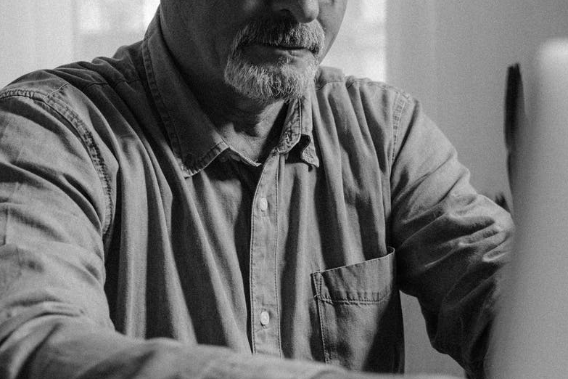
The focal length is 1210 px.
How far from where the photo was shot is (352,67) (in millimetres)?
2152

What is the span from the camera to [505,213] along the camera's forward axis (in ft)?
5.00

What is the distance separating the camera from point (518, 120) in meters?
1.92

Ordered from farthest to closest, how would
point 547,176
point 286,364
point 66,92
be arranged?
1. point 66,92
2. point 286,364
3. point 547,176

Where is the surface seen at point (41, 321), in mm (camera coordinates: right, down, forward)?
(-176, 96, 872)

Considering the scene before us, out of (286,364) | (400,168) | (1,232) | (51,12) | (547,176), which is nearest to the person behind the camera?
(547,176)

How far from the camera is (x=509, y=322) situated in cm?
51

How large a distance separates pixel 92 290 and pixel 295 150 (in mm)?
486

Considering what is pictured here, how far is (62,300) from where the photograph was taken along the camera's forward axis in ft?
3.02

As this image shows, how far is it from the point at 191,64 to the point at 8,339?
2.08 feet

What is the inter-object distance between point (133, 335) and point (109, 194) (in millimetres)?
155

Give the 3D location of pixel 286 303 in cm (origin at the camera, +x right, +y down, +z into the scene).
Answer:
(0, 13, 141)

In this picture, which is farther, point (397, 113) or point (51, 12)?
point (51, 12)

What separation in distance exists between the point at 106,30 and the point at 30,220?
1.28 metres

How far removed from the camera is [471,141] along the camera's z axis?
7.13 ft

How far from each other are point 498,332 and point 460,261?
3.08 ft

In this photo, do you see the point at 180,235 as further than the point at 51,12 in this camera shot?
No

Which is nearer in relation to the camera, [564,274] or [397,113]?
[564,274]

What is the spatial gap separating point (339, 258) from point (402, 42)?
760 mm

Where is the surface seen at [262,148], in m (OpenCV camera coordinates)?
(-0.03, -0.05, 1.44)

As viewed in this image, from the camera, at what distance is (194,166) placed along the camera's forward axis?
1371mm

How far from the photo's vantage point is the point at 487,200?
1.55 meters

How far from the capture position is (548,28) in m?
2.17
